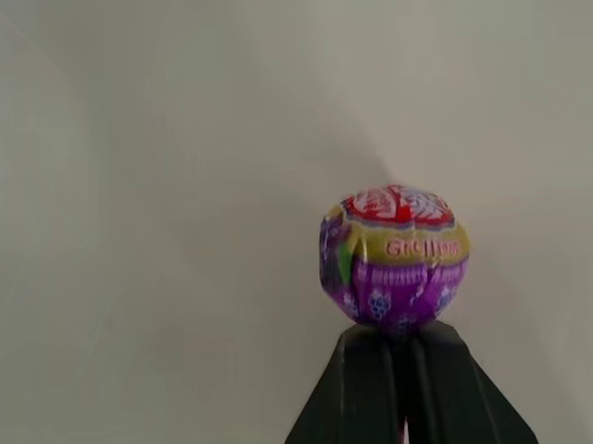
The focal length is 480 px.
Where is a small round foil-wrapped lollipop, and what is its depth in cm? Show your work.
Pixel: (393, 242)
Opposite edges: (321, 233), (461, 280)
Size in pixels = √((461 - 321)² + (280 - 233)²) = 148 px
Actual size ≈ 2.7 cm
Depth = focal length × actual size / size in pixels = 480 × 2.7 / 148 = 8.8 cm
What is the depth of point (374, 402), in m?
0.07
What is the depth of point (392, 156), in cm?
11.7
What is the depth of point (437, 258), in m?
0.08
